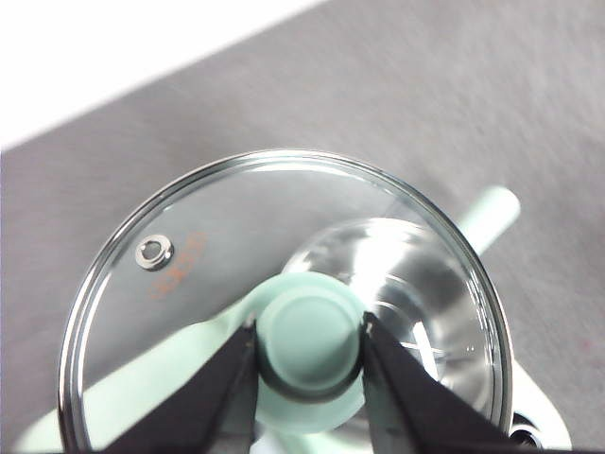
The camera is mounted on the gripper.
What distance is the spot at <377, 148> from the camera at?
I'd estimate 506 millimeters.
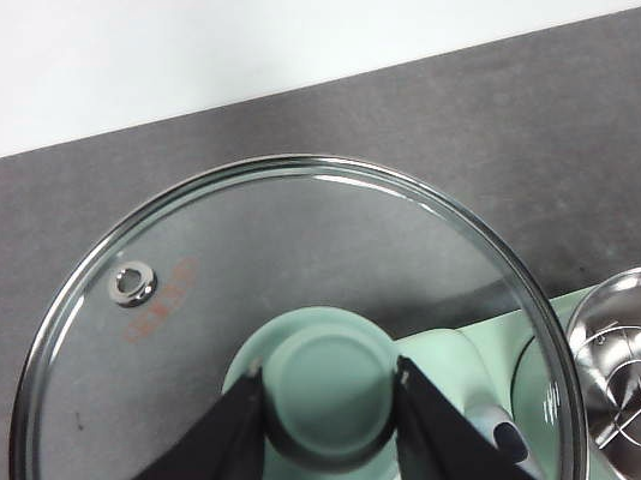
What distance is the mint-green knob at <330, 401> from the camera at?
I'd estimate 107 millimeters.
